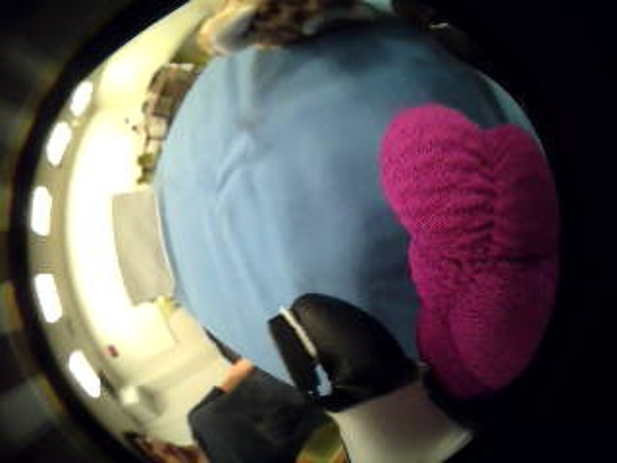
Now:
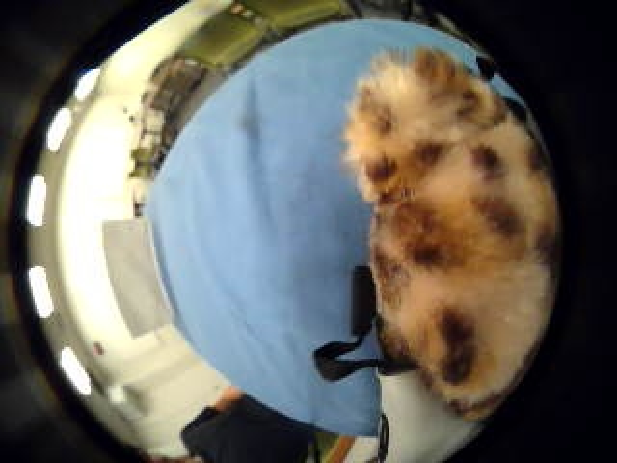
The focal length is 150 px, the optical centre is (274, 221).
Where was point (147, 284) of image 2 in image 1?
[151, 252]
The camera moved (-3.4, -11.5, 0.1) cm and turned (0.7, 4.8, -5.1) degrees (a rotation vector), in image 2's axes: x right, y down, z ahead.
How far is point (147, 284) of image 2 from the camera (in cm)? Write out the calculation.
Same point in image 1: (151, 252)
Lens distortion: too large to triangulate
Depth ≈ 31.1 cm
